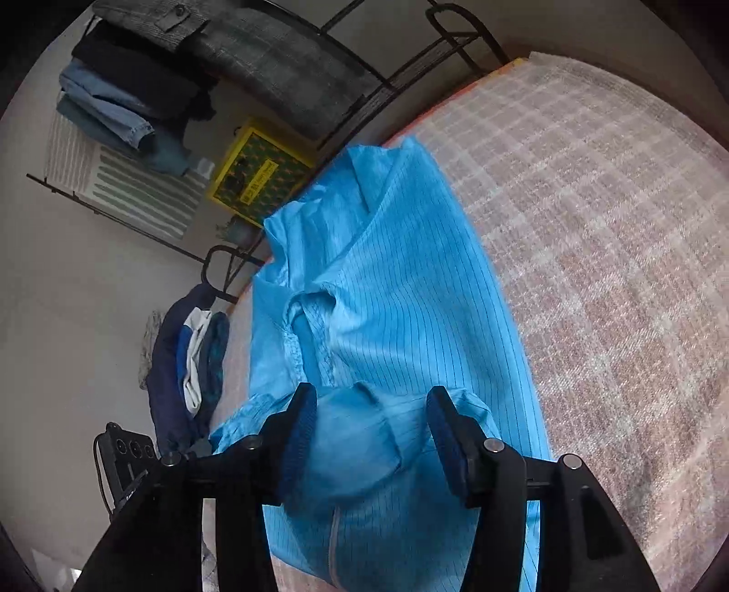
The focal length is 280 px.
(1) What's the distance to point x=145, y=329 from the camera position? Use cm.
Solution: 201.9 cm.
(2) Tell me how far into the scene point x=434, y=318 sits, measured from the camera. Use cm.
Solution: 19.5 cm.
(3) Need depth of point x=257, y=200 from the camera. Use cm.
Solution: 89.4 cm.
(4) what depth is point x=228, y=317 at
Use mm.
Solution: 650 mm.
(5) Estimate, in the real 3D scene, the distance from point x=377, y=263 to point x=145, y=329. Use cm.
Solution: 273.8 cm.
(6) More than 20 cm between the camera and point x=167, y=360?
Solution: Yes.
